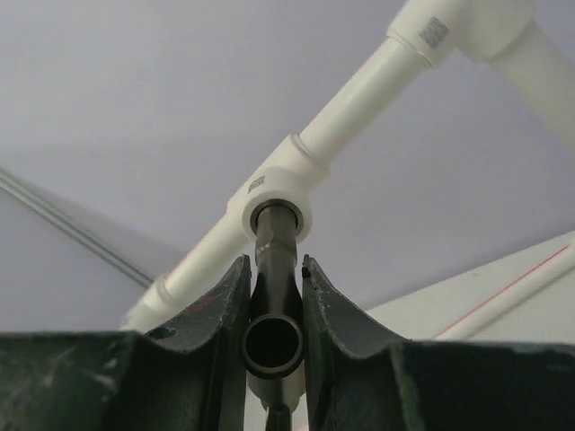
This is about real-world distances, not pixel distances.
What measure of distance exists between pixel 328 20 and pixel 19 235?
849mm

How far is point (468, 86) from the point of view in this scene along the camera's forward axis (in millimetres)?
417

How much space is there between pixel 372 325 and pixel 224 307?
0.04 meters

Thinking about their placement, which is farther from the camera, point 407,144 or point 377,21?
point 407,144

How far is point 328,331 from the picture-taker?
0.245ft

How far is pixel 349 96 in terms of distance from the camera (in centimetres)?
19.6

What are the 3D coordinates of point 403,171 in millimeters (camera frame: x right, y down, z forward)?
(172, -70, 519)

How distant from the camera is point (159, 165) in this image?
2.191 feet

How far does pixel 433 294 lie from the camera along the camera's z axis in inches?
24.01

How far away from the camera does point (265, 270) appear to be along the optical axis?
5.45 inches

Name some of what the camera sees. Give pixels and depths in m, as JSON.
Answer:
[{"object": "dark grey faucet", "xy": [274, 238], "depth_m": 0.156}]

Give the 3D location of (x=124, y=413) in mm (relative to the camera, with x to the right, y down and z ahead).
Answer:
(-16, 19, 35)

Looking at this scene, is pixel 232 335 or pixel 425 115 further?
pixel 425 115

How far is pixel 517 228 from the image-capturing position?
0.51m

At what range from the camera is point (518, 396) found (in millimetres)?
31

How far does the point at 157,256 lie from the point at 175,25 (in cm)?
56.4

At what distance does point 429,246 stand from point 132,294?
743 mm

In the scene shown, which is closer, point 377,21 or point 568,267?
point 377,21
